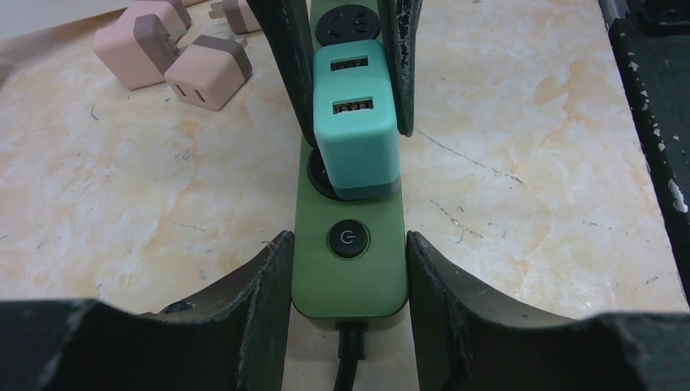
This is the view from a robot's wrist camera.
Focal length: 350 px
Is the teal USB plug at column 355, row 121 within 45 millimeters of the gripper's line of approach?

No.

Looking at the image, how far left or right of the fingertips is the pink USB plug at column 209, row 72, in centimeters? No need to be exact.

left: 9

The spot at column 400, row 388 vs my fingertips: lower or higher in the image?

Lower.

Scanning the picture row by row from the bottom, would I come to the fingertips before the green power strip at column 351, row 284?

No.

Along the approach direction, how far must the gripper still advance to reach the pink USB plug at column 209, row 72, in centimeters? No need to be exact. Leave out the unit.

13

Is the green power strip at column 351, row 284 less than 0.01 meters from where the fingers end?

No.

